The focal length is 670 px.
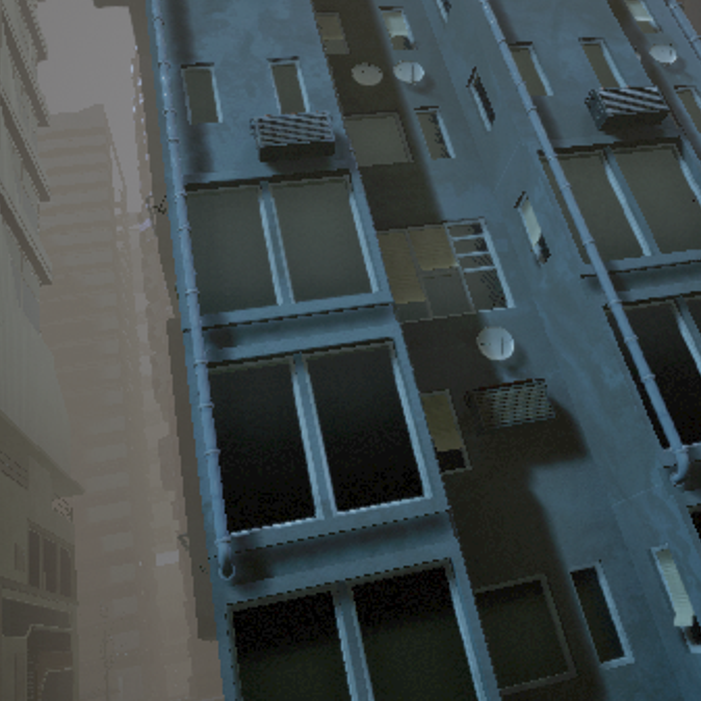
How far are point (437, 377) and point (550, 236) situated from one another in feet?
9.74

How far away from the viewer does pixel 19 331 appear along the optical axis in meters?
30.5

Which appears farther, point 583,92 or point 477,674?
point 583,92

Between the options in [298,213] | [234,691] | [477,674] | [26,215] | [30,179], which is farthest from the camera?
[30,179]

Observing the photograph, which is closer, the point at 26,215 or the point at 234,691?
the point at 234,691

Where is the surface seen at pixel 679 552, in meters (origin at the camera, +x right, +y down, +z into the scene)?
(4.33, 2.63, 9.02)

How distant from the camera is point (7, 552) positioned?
25.2m

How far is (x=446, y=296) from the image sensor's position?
465 inches

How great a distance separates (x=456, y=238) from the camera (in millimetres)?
12291

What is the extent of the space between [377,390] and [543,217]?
4.31 metres

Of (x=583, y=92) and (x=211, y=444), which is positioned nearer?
(x=211, y=444)

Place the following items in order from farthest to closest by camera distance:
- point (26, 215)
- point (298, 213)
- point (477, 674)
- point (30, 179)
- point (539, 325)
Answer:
point (30, 179), point (26, 215), point (539, 325), point (298, 213), point (477, 674)

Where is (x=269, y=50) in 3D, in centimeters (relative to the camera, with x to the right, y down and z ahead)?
(-144, -534, 1151)

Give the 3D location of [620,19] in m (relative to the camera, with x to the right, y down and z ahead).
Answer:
(6.31, -7.76, 15.25)

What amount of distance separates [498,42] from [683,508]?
832 cm

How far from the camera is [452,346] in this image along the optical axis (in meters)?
11.2

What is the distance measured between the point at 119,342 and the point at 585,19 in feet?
228

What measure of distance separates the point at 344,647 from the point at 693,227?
8.65 meters

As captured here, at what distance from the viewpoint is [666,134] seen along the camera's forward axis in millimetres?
11650

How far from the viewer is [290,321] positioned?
9.41 metres

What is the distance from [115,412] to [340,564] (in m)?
69.3

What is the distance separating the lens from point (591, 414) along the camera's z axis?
34.7 ft

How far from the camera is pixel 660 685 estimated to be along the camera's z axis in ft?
31.2
